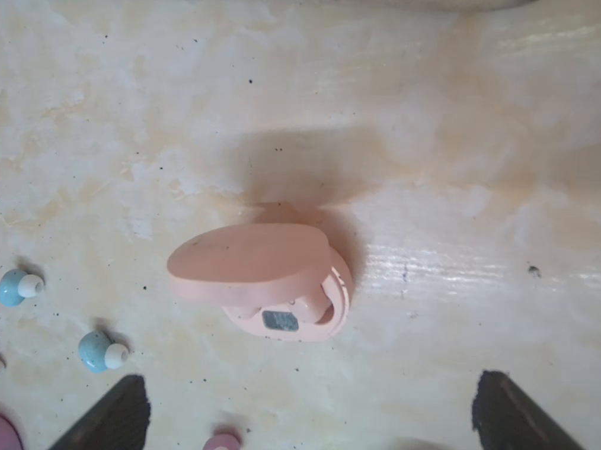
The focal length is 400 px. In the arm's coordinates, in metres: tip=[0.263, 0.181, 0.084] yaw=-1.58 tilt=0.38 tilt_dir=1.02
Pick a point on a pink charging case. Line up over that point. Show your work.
Pink charging case: at (267, 285)
Where the gripper would land: (369, 256)
Error right in the image: about -0.022 m
Error up in the image: about 0.012 m (as if seen from straight overhead; perspective puts the point's pixel below the landing spot)
Image right, in the arm's axes = (cos(yaw), sin(yaw)) = (cos(-1.58), sin(-1.58)) = (-0.009, -1.000)
Image up, in the arm's axes = (-sin(yaw), cos(yaw)) = (1.000, -0.009)
Move = error right * image right + error up * image up = -0.022 * (-0.009, -1.000) + 0.012 * (1.000, -0.009) = (0.012, 0.022) m
New position = tip + move = (0.263, 0.181) + (0.012, 0.022) = (0.275, 0.203) m
Length of the move = sqrt(0.012^2 + 0.022^2) = 0.025 m
Lined up before moving (within 0.02 m)? 0.025 >= 0.02, so no
